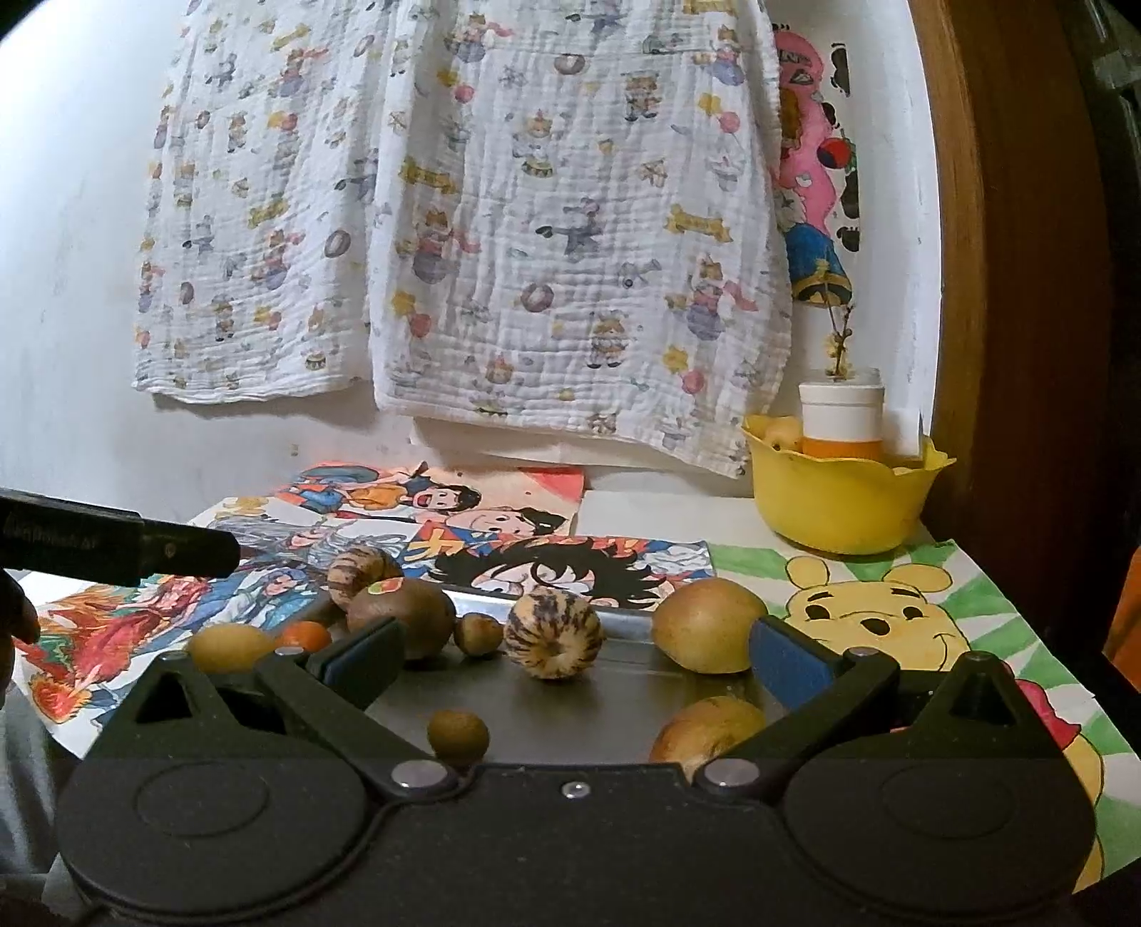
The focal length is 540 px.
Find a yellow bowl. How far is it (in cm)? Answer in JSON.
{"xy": [833, 506], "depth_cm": 41.0}
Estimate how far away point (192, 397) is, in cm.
66.4
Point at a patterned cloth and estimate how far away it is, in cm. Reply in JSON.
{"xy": [544, 191], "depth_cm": 51.9}
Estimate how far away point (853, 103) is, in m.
0.446
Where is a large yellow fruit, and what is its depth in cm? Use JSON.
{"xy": [703, 622], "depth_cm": 27.6}
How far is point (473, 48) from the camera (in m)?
0.470
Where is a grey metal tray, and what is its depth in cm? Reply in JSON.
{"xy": [604, 716], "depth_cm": 25.5}
